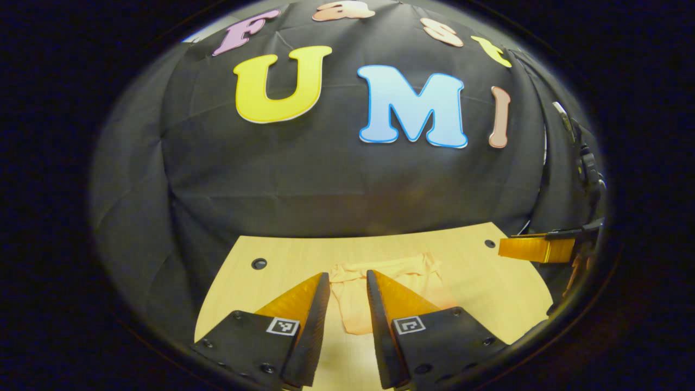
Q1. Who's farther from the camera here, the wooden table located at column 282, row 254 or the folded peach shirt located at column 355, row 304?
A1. The wooden table.

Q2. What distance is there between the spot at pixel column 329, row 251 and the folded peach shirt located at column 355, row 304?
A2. Around 25.1 cm.

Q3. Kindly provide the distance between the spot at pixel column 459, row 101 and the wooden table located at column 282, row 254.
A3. Around 92.5 cm.

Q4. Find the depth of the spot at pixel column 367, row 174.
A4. Around 57.6 cm.

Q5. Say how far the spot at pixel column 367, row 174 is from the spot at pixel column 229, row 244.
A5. Around 75.4 cm.

